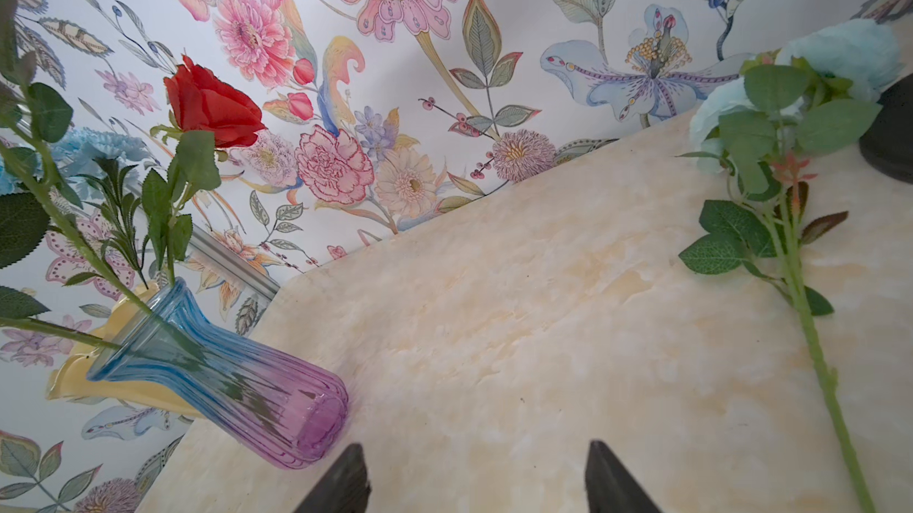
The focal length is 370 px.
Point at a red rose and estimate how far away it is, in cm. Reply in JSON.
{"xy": [209, 106], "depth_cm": 27.8}
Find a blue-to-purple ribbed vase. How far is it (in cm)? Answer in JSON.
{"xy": [268, 397], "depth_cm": 38.5}
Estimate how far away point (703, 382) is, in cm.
23.9
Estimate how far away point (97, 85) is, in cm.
60.0
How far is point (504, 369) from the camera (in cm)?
34.2
